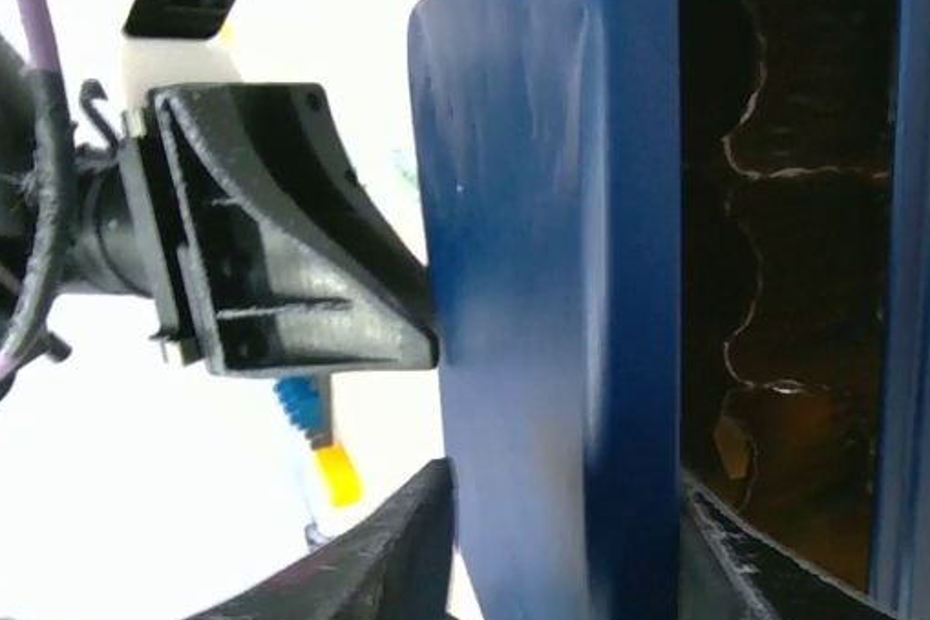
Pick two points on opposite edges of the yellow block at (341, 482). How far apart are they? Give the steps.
Real size ≈ 5.5 cm
Endpoints: (328, 447), (350, 505)
Size in pixels = sqrt((350 - 328)^2 + (505 - 447)^2) = 62 px
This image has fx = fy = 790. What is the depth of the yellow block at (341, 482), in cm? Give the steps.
Depth = focal length * real size / size in pixels = 790 * 5.5 / 62 = 70.1 cm
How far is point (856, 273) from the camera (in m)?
0.171
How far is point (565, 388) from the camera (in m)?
0.117
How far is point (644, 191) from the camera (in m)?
0.099
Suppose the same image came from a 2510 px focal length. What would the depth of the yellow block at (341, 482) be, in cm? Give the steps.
Depth = focal length * real size / size in pixels = 2510 * 5.5 / 62 = 222.7 cm
